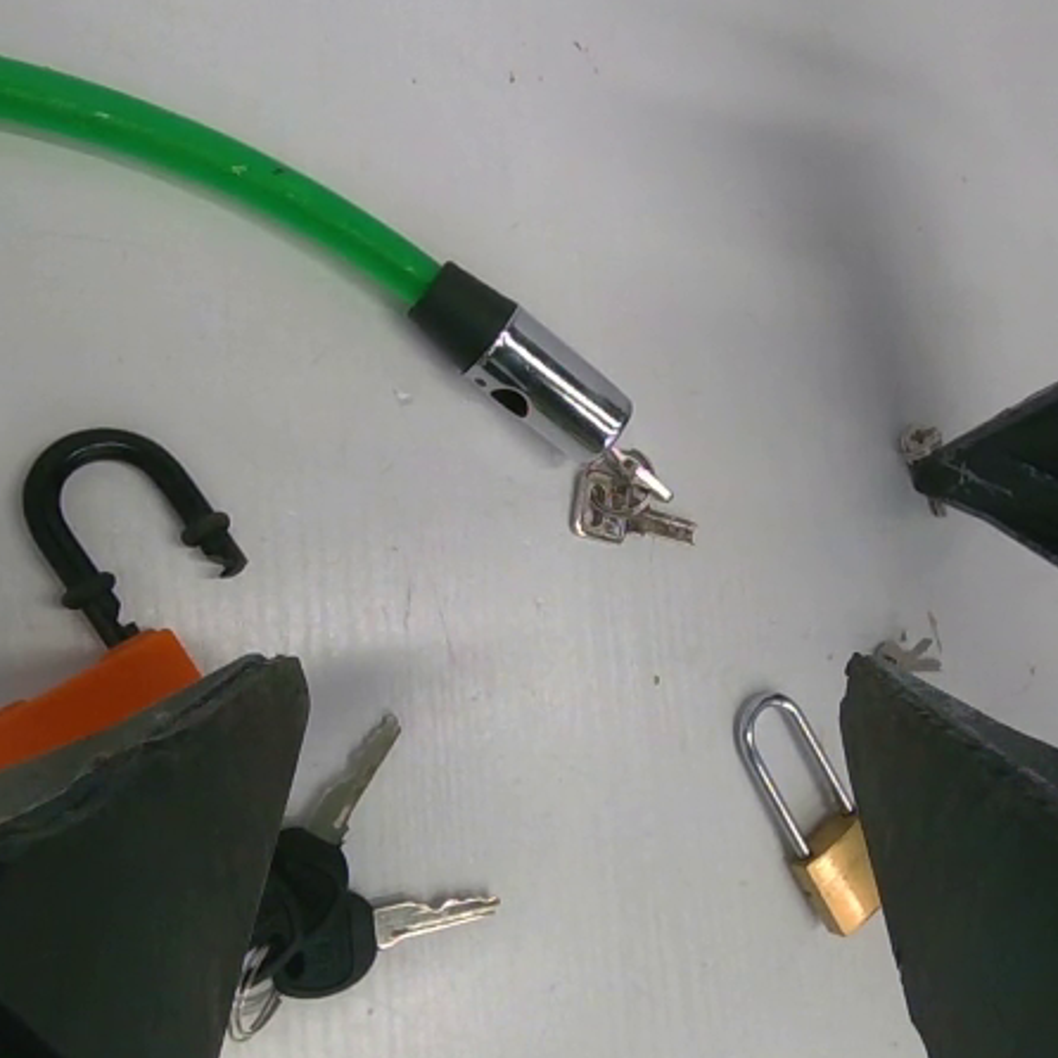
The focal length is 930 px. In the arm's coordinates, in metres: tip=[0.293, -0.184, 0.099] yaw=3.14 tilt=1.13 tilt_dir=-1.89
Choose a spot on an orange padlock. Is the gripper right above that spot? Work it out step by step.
Orange padlock: at (145, 667)
Where the gripper would land: (382, 686)
Offset right in the picture ~ -0.054 m
Offset up in the picture ~ 0.002 m
Picture right, in the arm's axes = (cos(yaw), sin(yaw)) = (cos(3.14), sin(3.14)) = (-1.000, 0.002)
Picture up, in the arm's axes = (-sin(yaw), cos(yaw)) = (-0.002, -1.000)
Move = offset right * picture right + offset up * picture up = -0.054 * (-1.000, 0.002) + 0.002 * (-0.002, -1.000) = (0.054, -0.002) m
New position = tip + move = (0.293, -0.184) + (0.054, -0.002) = (0.347, -0.186) m
Distance to move = sqrt(0.054**2 + (-0.002)**2) = 0.054 m
Lined up (within 0.02 m)? 0.054 >= 0.02, so no
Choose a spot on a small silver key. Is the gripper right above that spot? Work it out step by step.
Small silver key: at (404, 921)
Where the gripper would land: (382, 686)
Offset right in the picture ~ 0.007 m
Offset up in the picture ~ -0.054 m
Picture right, in the arm's axes = (cos(yaw), sin(yaw)) = (cos(3.14), sin(3.14)) = (-1.000, 0.002)
Picture up, in the arm's axes = (-sin(yaw), cos(yaw)) = (-0.002, -1.000)
Move = offset right * picture right + offset up * picture up = 0.007 * (-1.000, 0.002) + (-0.054) * (-0.002, -1.000) = (-0.007, 0.054) m
New position = tip + move = (0.293, -0.184) + (-0.007, 0.054) = (0.286, -0.130) m
Distance to move = sqrt((-0.007)**2 + 0.054**2) = 0.054 m
Lined up (within 0.02 m)? 0.054 >= 0.02, so no
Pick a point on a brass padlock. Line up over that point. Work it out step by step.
Brass padlock: at (831, 857)
Where the gripper would land: (382, 686)
Offset right in the picture ~ 0.135 m
Offset up in the picture ~ -0.048 m
Picture right, in the arm's axes = (cos(yaw), sin(yaw)) = (cos(3.14), sin(3.14)) = (-1.000, 0.002)
Picture up, in the arm's axes = (-sin(yaw), cos(yaw)) = (-0.002, -1.000)
Move = offset right * picture right + offset up * picture up = 0.135 * (-1.000, 0.002) + (-0.048) * (-0.002, -1.000) = (-0.135, 0.048) m
New position = tip + move = (0.293, -0.184) + (-0.135, 0.048) = (0.158, -0.136) m
Distance to move = sqrt((-0.135)**2 + 0.048**2) = 0.143 m
Lined up already (within 0.02 m)? 0.143 >= 0.02, so no
